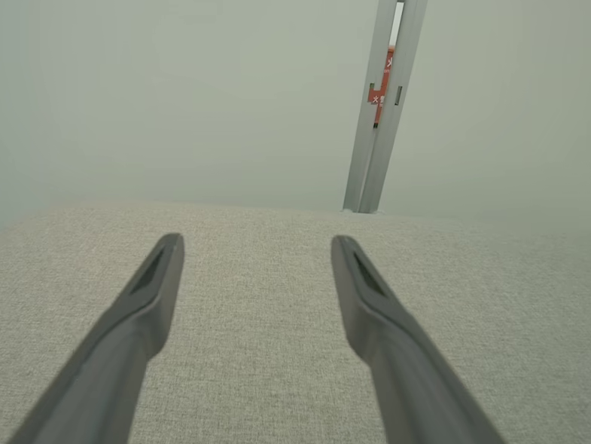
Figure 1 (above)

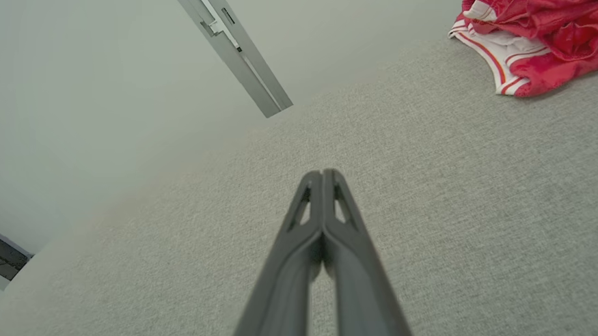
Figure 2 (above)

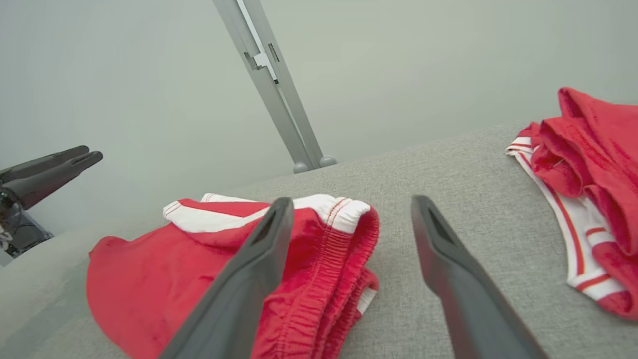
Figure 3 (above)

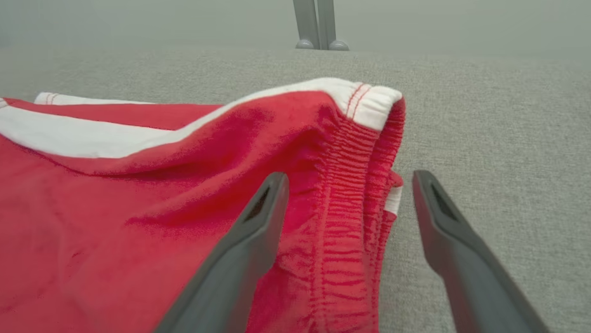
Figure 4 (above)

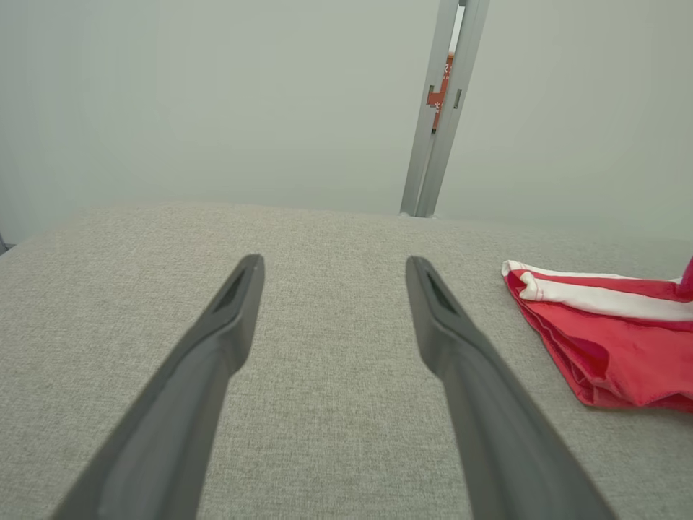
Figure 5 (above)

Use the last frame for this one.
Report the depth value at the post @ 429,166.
about 29.1 in
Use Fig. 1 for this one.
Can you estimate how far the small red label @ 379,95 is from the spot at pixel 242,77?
about 10.4 in
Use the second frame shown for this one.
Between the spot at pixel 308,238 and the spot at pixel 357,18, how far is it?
about 27.4 in
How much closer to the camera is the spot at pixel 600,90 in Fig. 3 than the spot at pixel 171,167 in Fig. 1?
9.8 in
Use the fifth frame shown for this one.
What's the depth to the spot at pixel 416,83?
about 25.4 in
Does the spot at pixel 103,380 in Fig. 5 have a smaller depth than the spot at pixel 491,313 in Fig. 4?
nope
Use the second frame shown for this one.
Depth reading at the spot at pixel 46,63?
about 29.8 in
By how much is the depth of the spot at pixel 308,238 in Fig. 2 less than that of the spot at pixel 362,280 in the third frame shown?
4.1 in
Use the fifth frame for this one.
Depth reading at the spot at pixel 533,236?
about 18.1 in
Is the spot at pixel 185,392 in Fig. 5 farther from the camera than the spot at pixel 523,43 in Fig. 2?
nope
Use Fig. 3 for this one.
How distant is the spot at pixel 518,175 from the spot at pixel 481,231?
about 3.0 in
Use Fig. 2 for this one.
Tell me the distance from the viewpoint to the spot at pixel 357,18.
about 26.9 in
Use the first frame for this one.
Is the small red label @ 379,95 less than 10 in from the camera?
nope
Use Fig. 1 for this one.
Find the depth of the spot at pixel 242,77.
about 27.2 in
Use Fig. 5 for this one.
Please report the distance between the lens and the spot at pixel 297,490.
about 7.1 in
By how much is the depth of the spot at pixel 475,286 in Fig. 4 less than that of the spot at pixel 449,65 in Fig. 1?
25.5 in
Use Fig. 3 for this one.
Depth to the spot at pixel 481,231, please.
about 8.1 in
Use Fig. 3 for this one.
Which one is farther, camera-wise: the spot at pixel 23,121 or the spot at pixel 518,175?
the spot at pixel 23,121
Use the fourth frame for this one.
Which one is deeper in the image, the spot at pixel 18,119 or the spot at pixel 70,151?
the spot at pixel 18,119
